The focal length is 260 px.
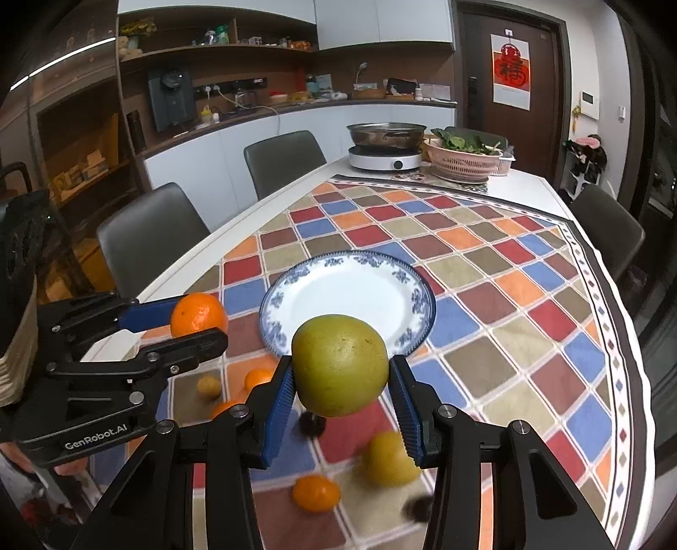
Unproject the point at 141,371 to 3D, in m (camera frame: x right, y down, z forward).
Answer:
(-0.086, 0.034, 0.084)

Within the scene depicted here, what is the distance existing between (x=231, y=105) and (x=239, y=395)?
1749mm

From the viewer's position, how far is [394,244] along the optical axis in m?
0.435

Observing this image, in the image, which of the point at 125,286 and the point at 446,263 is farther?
the point at 125,286

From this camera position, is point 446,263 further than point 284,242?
No

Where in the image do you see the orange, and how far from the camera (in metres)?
(198,315), 0.136 metres

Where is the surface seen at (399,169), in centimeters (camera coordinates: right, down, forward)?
(17.1, -36.6, 70.9)

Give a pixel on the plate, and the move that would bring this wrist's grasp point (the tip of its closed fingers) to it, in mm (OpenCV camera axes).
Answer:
[347, 296], offset (6, -30, 214)

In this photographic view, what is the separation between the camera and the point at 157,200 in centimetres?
69.1

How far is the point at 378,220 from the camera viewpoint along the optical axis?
50.5 centimetres

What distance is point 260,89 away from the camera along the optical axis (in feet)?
4.517

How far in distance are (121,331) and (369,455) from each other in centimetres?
43.4

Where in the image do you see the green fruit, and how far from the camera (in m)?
[339, 371], 0.098 m

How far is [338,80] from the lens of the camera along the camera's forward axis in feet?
5.650

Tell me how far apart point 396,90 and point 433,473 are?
2237 millimetres

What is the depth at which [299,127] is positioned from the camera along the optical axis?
1374 mm

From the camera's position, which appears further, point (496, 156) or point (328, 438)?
point (496, 156)

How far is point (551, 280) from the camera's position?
33.2 cm

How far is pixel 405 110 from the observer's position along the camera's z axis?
4.968ft

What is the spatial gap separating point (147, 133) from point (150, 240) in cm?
75.0
